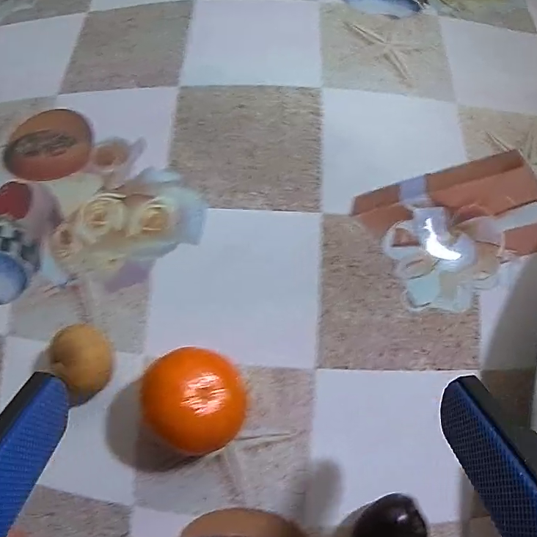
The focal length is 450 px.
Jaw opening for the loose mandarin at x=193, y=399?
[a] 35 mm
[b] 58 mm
a
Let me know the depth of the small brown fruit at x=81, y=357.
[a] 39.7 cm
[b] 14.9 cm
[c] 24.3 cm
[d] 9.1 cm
b
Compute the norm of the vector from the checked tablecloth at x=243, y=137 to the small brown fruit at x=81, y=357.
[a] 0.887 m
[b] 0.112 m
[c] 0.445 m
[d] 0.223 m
b
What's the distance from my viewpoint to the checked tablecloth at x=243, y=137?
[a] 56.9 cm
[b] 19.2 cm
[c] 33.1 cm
b
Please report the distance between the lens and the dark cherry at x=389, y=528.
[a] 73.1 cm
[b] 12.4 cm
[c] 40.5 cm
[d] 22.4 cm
b
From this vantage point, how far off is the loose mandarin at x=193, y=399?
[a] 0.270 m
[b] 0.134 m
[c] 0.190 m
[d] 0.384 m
b
